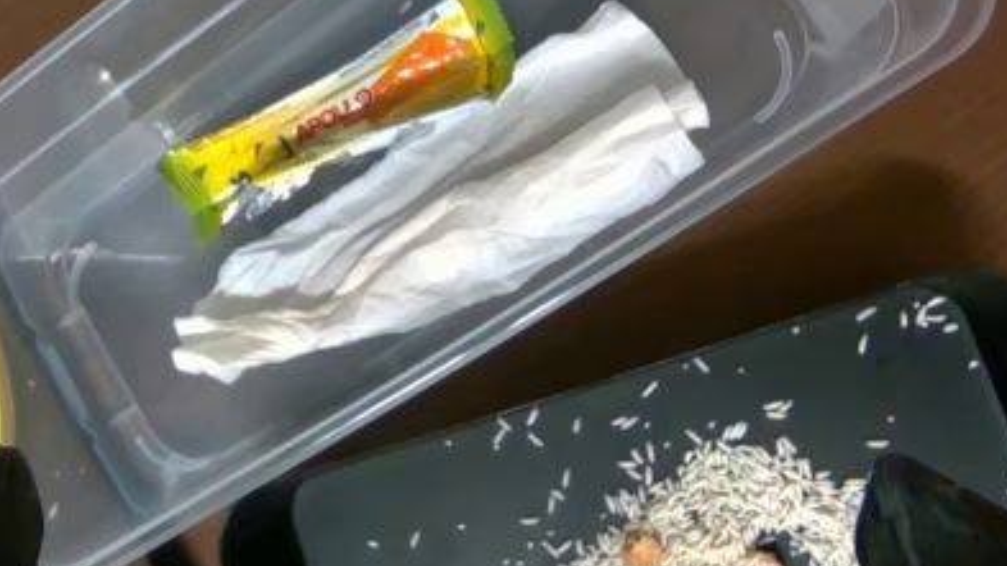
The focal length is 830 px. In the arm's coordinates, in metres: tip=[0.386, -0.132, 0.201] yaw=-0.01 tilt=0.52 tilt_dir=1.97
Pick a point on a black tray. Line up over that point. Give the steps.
Black tray: pixel (972, 393)
Where the gripper would land: (569, 343)
Gap right in the picture ≈ 0.131 m
Gap up in the picture ≈ -0.012 m
Picture right, in the arm's axes = (cos(yaw), sin(yaw)) = (cos(-0.01), sin(-0.01)) = (1.000, -0.010)
Picture up, in the arm's axes = (-sin(yaw), cos(yaw)) = (0.010, 1.000)
Move = gap right × picture right + gap up × picture up = 0.131 × (1.000, -0.010) + (-0.012) × (0.010, 1.000) = (0.131, -0.013) m
New position = tip + move = (0.386, -0.132) + (0.131, -0.013) = (0.517, -0.145) m
Distance to move = √(0.131² + (-0.013)²) = 0.132 m
Lined up to begin with (within 0.02 m)? 0.132 ≥ 0.02, so no
